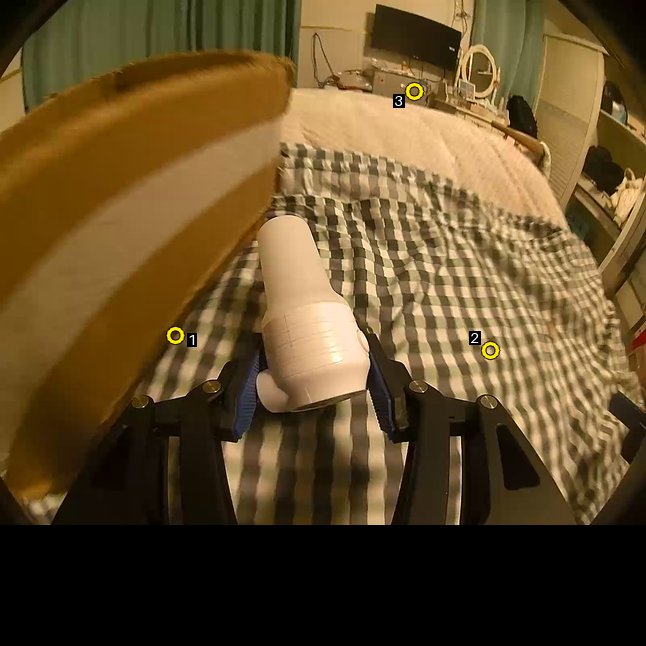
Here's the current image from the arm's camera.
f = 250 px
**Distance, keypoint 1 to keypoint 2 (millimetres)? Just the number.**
224

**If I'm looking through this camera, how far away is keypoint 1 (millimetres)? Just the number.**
139

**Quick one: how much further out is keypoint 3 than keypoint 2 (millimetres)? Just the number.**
1111

